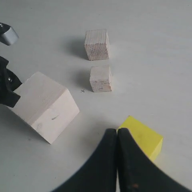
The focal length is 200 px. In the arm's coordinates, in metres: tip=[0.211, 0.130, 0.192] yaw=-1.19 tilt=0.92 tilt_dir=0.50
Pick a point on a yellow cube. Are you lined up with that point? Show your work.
Yellow cube: pixel (145, 137)
Going straight down, the gripper lands at: (133, 184)
Gap right in the picture ~ 0.022 m
Gap up in the picture ~ 0.054 m
Picture right, in the arm's axes = (cos(yaw), sin(yaw)) = (cos(-1.19), sin(-1.19)) = (0.372, -0.928)
Picture up, in the arm's axes = (-sin(yaw), cos(yaw)) = (0.928, 0.372)
Move = gap right * picture right + gap up * picture up = 0.022 * (0.372, -0.928) + 0.054 * (0.928, 0.372) = (0.058, 0.000) m
New position = tip + move = (0.211, 0.130) + (0.058, 0.000) = (0.269, 0.130) m
Length of the move = sqrt(0.058**2 + 0.000**2) = 0.058 m
Lined up (within 0.02 m)? 0.058 >= 0.02, so no
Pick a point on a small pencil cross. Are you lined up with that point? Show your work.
Small pencil cross: pixel (82, 91)
Going straight down, the gripper lands at: (133, 184)
Gap right in the picture ~ -0.102 m
Gap up in the picture ~ 0.182 m
Picture right, in the arm's axes = (cos(yaw), sin(yaw)) = (cos(-1.19), sin(-1.19)) = (0.372, -0.928)
Picture up, in the arm's axes = (-sin(yaw), cos(yaw)) = (0.928, 0.372)
Move = gap right * picture right + gap up * picture up = -0.102 * (0.372, -0.928) + 0.182 * (0.928, 0.372) = (0.131, 0.162) m
New position = tip + move = (0.211, 0.130) + (0.131, 0.162) = (0.342, 0.292) m
Length of the move = sqrt(0.131**2 + 0.162**2) = 0.208 m
Lined up (within 0.02 m)? 0.208 >= 0.02, so no
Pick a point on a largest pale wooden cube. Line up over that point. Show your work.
Largest pale wooden cube: pixel (45, 106)
Going straight down, the gripper lands at: (133, 184)
Gap right in the picture ~ -0.132 m
Gap up in the picture ~ 0.104 m
Picture right, in the arm's axes = (cos(yaw), sin(yaw)) = (cos(-1.19), sin(-1.19)) = (0.372, -0.928)
Picture up, in the arm's axes = (-sin(yaw), cos(yaw)) = (0.928, 0.372)
Move = gap right * picture right + gap up * picture up = -0.132 * (0.372, -0.928) + 0.104 * (0.928, 0.372) = (0.047, 0.161) m
New position = tip + move = (0.211, 0.130) + (0.047, 0.161) = (0.258, 0.291) m
Length of the move = sqrt(0.047**2 + 0.161**2) = 0.168 m
Already lined up (within 0.02 m)? 0.168 >= 0.02, so no
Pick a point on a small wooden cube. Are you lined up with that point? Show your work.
Small wooden cube: pixel (97, 44)
Going straight down, the gripper lands at: (133, 184)
Gap right in the picture ~ -0.066 m
Gap up in the picture ~ 0.271 m
Picture right, in the arm's axes = (cos(yaw), sin(yaw)) = (cos(-1.19), sin(-1.19)) = (0.372, -0.928)
Picture up, in the arm's axes = (-sin(yaw), cos(yaw)) = (0.928, 0.372)
Move = gap right * picture right + gap up * picture up = -0.066 * (0.372, -0.928) + 0.271 * (0.928, 0.372) = (0.227, 0.162) m
New position = tip + move = (0.211, 0.130) + (0.227, 0.162) = (0.438, 0.292) m
Length of the move = sqrt(0.227**2 + 0.162**2) = 0.279 m
Lined up (within 0.02 m)? 0.279 >= 0.02, so no
